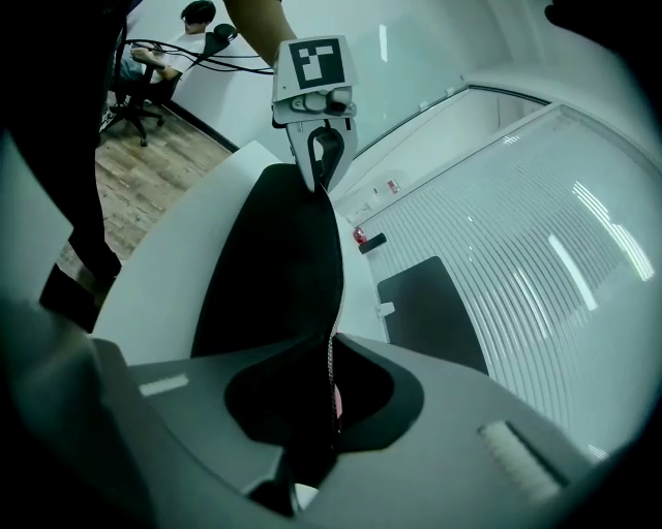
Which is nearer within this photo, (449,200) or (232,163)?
(232,163)

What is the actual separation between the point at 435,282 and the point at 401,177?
1.854 meters

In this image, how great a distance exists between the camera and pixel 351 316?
36.8cm

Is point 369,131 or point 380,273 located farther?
point 369,131

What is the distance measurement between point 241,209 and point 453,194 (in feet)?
2.397

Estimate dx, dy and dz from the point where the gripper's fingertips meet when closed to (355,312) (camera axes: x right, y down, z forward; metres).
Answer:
(0.073, 0.088, 0.287)

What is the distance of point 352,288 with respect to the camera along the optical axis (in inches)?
17.34

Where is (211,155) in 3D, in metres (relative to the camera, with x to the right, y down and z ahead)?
(-1.191, -1.040, 1.174)

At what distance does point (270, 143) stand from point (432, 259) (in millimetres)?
1847

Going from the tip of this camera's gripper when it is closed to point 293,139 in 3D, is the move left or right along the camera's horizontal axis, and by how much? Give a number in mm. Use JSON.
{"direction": "left", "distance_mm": 39}

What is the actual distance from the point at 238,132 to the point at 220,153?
29.4cm

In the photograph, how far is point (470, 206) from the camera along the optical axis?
448mm

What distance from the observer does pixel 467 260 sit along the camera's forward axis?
0.397 m

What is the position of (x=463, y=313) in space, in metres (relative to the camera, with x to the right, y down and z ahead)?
(0.347, 0.143, 0.322)

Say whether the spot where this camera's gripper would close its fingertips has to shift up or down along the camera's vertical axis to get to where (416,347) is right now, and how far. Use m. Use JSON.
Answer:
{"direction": "down", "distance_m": 0.193}

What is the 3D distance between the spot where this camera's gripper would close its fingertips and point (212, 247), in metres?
0.180

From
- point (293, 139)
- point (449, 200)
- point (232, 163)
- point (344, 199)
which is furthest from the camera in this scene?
point (344, 199)

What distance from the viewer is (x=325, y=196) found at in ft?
0.652

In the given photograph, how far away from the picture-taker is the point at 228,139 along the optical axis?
1310 mm

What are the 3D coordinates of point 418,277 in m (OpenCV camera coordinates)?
(0.279, 0.059, 0.456)

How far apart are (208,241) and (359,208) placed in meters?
1.877

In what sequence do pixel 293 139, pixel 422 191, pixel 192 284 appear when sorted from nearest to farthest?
pixel 192 284
pixel 293 139
pixel 422 191

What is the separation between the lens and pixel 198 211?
0.597 feet

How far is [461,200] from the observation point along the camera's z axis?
0.478m

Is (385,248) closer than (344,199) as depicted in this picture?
Yes

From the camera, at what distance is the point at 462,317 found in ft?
1.046

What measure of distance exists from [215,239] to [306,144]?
0.176 m
